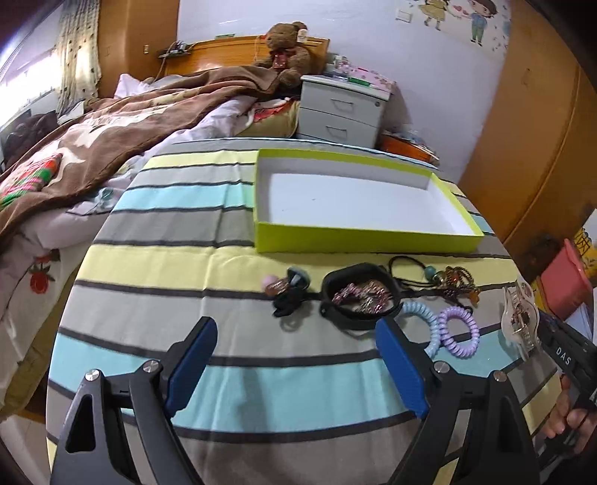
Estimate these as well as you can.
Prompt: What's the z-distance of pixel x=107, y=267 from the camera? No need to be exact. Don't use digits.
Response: sixteen centimetres

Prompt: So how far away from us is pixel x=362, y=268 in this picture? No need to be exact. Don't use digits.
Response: eighteen centimetres

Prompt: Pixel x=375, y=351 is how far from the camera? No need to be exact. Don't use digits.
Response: fifteen centimetres

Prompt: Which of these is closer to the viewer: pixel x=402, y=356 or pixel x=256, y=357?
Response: pixel x=402, y=356

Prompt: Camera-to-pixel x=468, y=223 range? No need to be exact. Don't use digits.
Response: twenty-five centimetres

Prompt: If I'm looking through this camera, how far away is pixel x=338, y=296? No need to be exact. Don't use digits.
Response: seventeen centimetres

